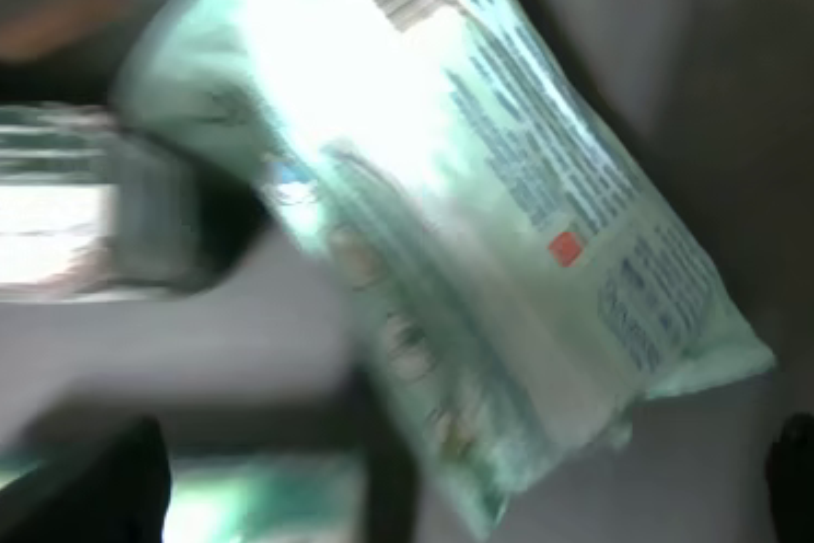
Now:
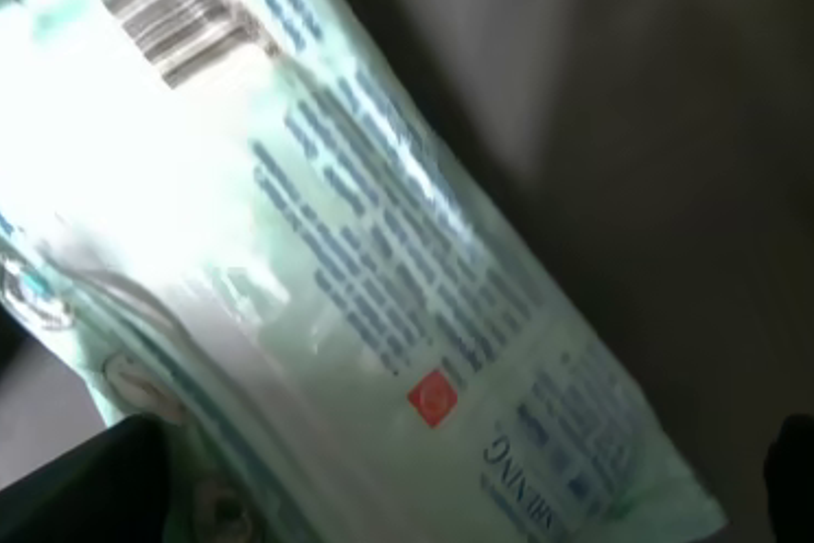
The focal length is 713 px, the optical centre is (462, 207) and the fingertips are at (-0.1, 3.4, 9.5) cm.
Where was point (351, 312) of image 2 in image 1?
[512, 187]
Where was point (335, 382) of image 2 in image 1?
[501, 233]
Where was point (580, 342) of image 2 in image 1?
[669, 221]
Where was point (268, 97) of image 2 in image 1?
[459, 42]
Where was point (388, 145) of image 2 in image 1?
[536, 77]
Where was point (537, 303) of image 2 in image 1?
[638, 190]
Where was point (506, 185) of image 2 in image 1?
[622, 124]
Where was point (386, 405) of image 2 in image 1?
[534, 251]
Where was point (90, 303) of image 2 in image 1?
[330, 179]
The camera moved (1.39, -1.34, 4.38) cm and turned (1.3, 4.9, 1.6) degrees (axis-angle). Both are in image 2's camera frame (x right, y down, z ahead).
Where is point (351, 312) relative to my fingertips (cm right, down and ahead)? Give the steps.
Same point in image 1: (512, 187)
Lens distortion: small
Without the rotation = (512, 187) rotated by (-1.3, -4.9, -1.6) degrees = (451, 203)
Parallax in y = 203 − 312 = -109 px
Pixels from centre = 203 − 207 = -4 px
Depth = (focal length × move down − pixels from centre × move ahead) ÷ parallax = (713 × (-1.34) − (-4) × 4.38) ÷ (-109) = (-955.42 − (-17.52)) ÷ (-109) = -937.9 ÷ (-109) = 8.6 cm
Right of the camera = (x − centre x) × depth ÷ focal length = (351 − 462) × 8.6 ÷ 713 = -1.3 cm
Down from the camera = (y − centre y) × depth ÷ focal length = (312 − 207) × 8.6 ÷ 713 = 1.3 cm
From the fingertips = (right, down, depth) − fingertips = (-1.3, 1.3, 8.6) − (-0.1, 3.4, 9.5) = (-1.2, -2.1, -0.9) cm
Is that point where the fingertips would close? no
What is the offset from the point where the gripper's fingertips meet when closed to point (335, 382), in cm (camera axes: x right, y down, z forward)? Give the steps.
Same point in image 1: (501, 233)
Lens distortion: small
Without the rotation = (501, 233) rotated by (-1.3, -4.9, -1.6) degrees = (441, 249)
Parallax in y = 249 − 382 = -133 px
Pixels from centre = 249 − 207 = 42 px
Depth = (focal length × move down − pixels from centre × move ahead) ÷ parallax = (713 × (-1.34) − 42 × 4.38) ÷ (-133) = (-955.42 − 183.96) ÷ (-133) = -1139.38 ÷ (-133) = 8.6 cm
Right of the camera = (x − centre x) × depth ÷ focal length = (335 − 462) × 8.6 ÷ 713 = -1.5 cm
Down from the camera = (y − centre y) × depth ÷ focal length = (382 − 207) × 8.6 ÷ 713 = 2.1 cm
From the fingertips = (right, down, depth) − fingertips = (-1.5, 2.1, 8.6) − (-0.1, 3.4, 9.5) = (-1.4, -1.3, -0.9) cm
Is that point where the fingertips would close? maybe
